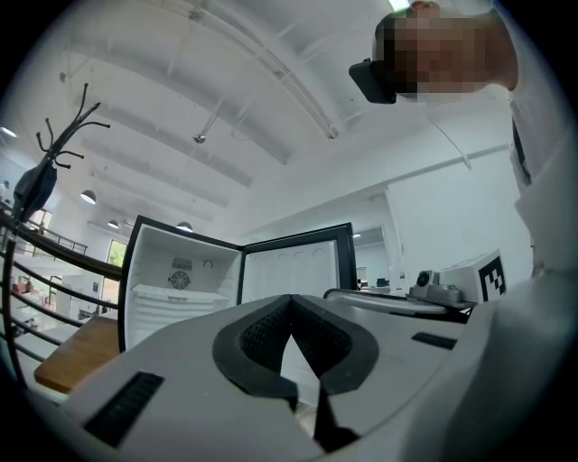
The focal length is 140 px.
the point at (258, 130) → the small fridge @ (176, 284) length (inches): 126.8
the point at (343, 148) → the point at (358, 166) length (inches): 23.7
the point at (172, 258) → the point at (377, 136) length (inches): 135.1
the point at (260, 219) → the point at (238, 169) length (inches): 62.2
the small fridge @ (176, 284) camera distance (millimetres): 572
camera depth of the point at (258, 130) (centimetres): 258.8
